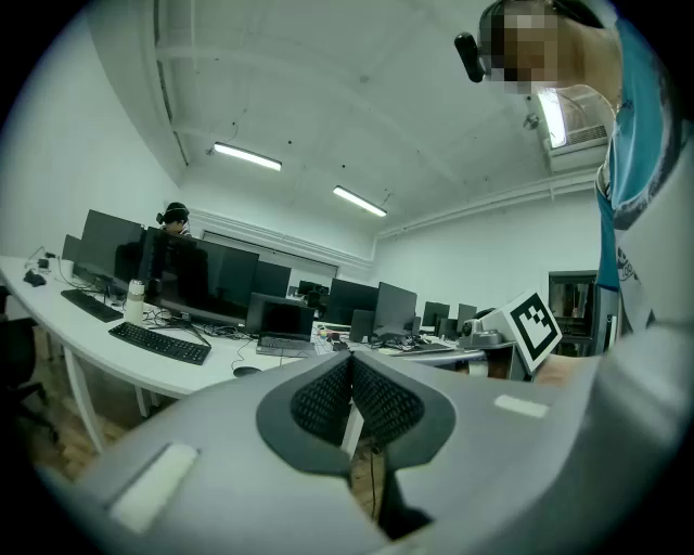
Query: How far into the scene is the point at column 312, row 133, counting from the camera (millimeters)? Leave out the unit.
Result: 2100
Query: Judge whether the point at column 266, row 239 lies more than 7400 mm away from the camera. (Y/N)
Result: N
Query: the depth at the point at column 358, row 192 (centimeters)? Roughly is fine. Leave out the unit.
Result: 338
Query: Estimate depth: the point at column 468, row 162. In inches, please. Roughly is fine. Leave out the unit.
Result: 75
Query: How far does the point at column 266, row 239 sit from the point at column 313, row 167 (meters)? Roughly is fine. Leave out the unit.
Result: 1.80
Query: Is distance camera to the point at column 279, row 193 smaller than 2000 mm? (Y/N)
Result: N
